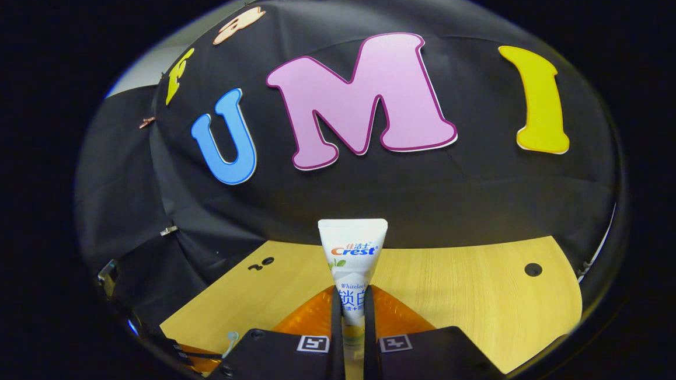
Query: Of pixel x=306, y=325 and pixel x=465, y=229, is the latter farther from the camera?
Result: yes
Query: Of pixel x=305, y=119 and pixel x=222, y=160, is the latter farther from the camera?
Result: yes
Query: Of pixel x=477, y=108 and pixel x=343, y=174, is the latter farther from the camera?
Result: yes
